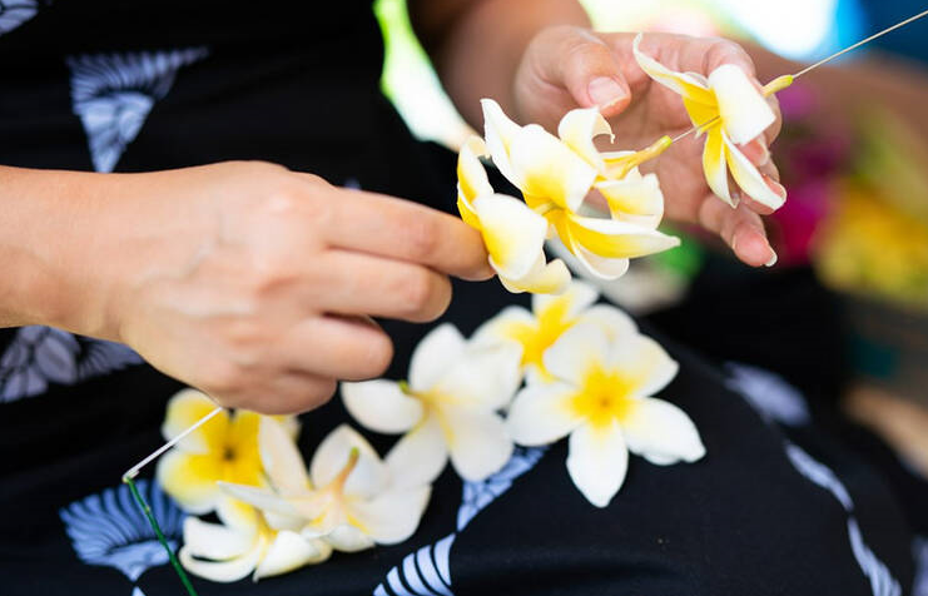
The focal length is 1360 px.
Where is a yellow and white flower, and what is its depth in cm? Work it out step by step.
Position in the image: (559, 199)
Endpoints: (458, 167), (676, 239)
Size in pixels = sqrt((676 - 458)**2 + (239 - 167)**2) = 230 px
Actual size ~ 6.9 cm
Distance = focal length * actual size / size in pixels = 1360 * 6.9 / 230 = 40.8 cm
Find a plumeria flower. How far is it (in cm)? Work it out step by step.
Position in the image: (333, 492)
Endpoints: (223, 482), (421, 517)
Size in pixels = sqrt((421 - 223)**2 + (517 - 482)**2) = 201 px
Actual size ~ 7.1 cm
Distance = focal length * actual size / size in pixels = 1360 * 7.1 / 201 = 48.0 cm
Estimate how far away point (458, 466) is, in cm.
49.6
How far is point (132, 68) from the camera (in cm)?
52.6
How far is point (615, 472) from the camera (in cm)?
47.4
